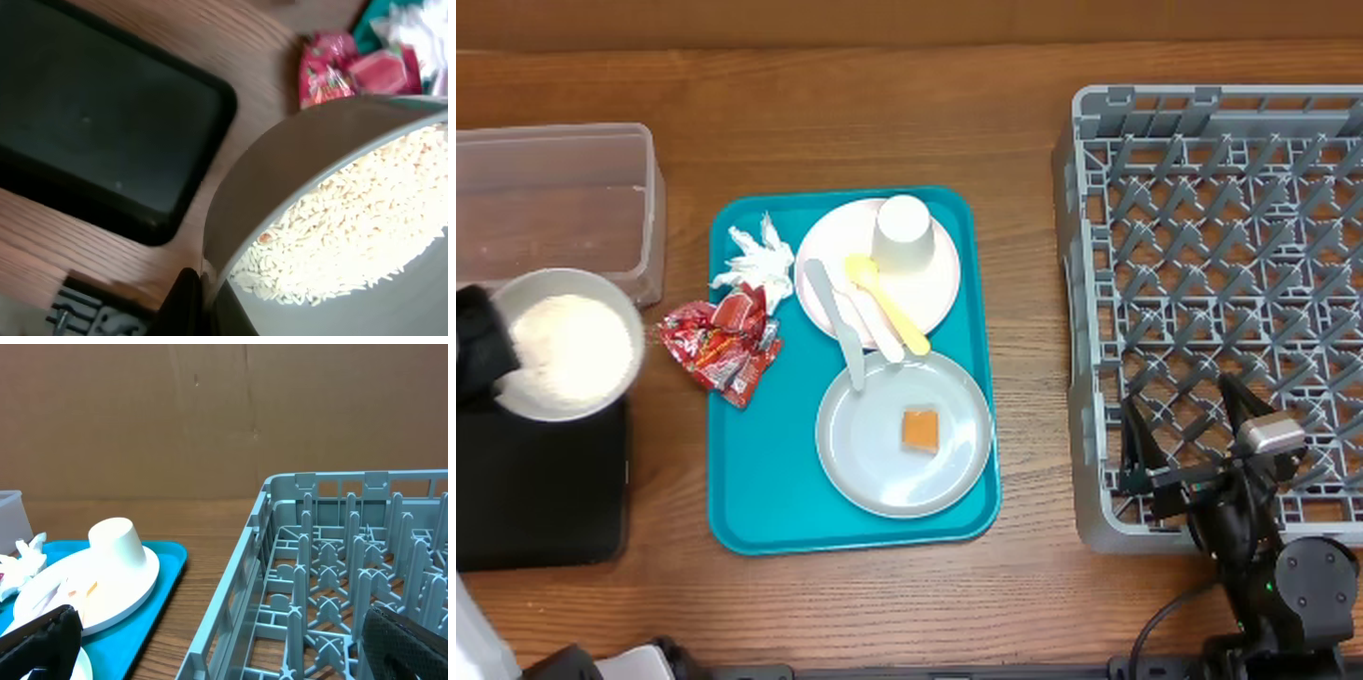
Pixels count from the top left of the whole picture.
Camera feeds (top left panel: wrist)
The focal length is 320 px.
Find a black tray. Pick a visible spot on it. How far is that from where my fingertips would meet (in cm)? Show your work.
Where the fingertips would meet: pixel (198, 282), depth ≈ 9.5 cm
Black tray: pixel (74, 115), depth ≈ 33.3 cm
Forward = object depth - fingertip depth = 33.3 - 9.5 = 23.8 cm
Right of the fingertips ≈ -13.3 cm
Down from the fingertips ≈ -9.1 cm
Straight-line distance = √(forward² + right² + down²) = √(23.8² + (-13.3)² + (-9.1)²) = 28.7 cm
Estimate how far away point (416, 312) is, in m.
0.13
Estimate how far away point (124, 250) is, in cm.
37.9
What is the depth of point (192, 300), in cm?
7.2
